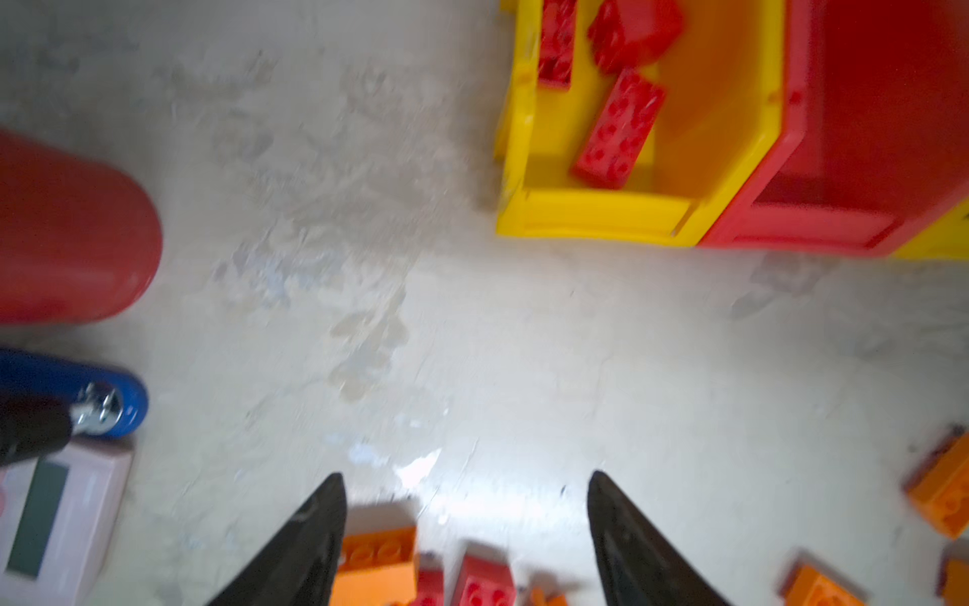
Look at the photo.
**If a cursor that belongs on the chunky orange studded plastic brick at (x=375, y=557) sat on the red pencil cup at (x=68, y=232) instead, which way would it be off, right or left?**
left

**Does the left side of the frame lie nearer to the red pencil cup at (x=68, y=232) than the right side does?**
yes

